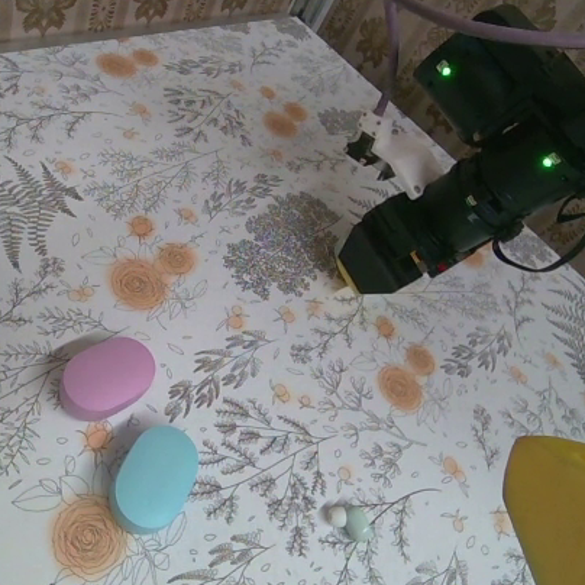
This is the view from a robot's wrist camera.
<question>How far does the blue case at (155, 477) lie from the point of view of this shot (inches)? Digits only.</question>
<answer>12.2</answer>
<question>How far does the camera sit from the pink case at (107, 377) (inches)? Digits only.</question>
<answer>13.2</answer>
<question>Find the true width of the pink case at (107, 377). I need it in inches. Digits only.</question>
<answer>1.7</answer>
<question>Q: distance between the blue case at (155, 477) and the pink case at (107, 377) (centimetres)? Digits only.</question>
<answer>6.4</answer>
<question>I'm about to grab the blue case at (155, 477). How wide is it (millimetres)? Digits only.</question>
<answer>42</answer>
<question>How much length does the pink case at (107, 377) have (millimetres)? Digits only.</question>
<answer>61</answer>
